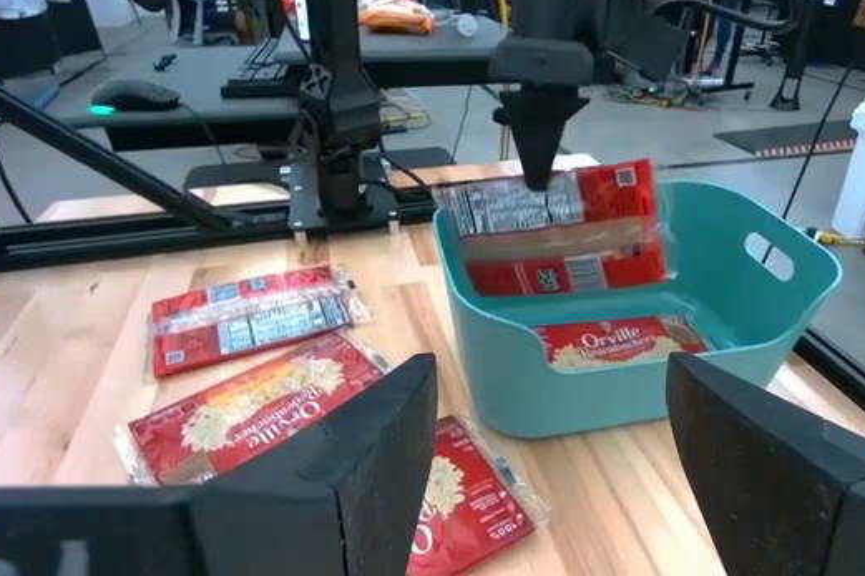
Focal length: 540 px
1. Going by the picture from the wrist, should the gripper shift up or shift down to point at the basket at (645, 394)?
down
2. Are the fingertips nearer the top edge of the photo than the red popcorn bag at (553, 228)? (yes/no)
No
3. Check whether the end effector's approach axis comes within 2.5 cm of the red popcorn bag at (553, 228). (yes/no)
No
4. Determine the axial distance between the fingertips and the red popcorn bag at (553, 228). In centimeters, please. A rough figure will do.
32
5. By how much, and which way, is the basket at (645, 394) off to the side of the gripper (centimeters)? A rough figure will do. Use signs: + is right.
+8
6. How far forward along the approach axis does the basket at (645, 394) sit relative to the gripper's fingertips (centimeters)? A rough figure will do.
22
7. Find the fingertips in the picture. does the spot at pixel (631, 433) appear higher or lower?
Lower
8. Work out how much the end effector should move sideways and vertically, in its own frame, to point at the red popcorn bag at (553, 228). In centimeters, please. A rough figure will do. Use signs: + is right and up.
+3, -6
